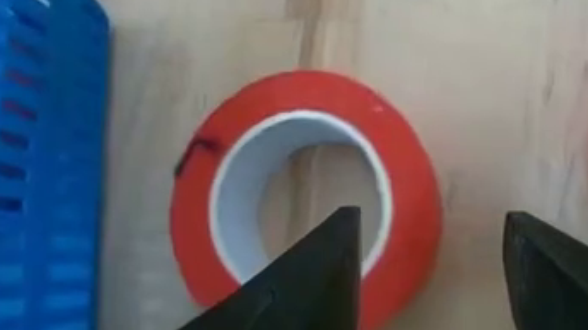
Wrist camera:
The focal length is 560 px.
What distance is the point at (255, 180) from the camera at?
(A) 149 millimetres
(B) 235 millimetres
A
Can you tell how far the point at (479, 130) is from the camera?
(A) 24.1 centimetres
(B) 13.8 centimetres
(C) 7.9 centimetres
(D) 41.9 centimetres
B
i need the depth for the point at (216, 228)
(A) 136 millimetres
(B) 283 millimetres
A
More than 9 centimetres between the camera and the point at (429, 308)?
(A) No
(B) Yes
B
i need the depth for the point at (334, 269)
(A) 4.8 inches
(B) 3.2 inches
B
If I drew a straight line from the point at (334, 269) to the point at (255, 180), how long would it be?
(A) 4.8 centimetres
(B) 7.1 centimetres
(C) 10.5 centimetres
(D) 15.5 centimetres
B
